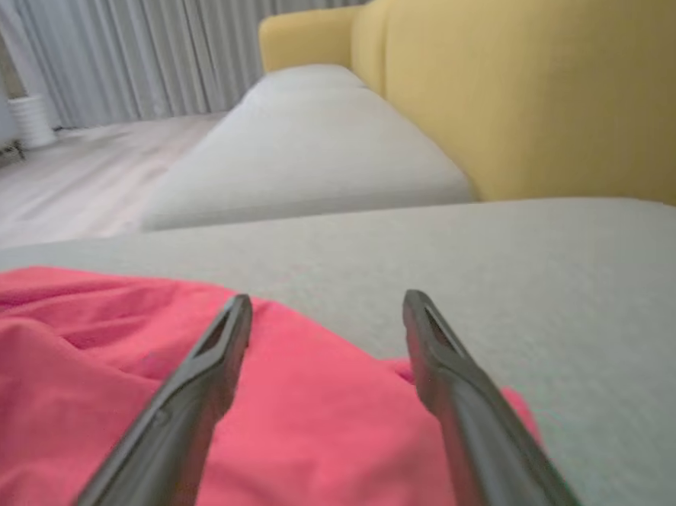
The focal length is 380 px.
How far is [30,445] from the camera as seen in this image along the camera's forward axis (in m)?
0.160

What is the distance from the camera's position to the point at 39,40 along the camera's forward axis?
3076mm

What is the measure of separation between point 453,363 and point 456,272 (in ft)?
0.735

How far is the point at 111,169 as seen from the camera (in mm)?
2095

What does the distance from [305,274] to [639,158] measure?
49.8 cm

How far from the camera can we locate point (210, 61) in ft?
10.789

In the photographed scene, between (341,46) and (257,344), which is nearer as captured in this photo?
(257,344)

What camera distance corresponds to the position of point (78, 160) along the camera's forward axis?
2353 millimetres

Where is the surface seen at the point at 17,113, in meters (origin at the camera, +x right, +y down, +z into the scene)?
(-2.300, -1.008, 2.606)

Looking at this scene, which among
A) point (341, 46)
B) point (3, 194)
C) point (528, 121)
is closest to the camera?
point (528, 121)

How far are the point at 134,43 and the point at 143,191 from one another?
2.229 meters

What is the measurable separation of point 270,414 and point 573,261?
0.264 m

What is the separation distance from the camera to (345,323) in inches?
9.68

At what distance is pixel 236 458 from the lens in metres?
0.154

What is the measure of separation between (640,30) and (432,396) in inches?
22.28

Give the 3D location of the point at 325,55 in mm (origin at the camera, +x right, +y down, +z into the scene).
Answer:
(-86, -1293, 2527)

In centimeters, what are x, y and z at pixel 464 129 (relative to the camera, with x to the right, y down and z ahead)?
(22.9, -22.3, 70.3)

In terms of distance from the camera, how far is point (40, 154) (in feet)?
8.527

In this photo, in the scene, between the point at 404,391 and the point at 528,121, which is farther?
the point at 528,121

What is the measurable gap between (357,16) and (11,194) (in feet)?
7.027

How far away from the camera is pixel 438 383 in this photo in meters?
0.078

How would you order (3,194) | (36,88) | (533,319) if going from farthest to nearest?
1. (36,88)
2. (3,194)
3. (533,319)

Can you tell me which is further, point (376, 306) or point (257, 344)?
point (376, 306)
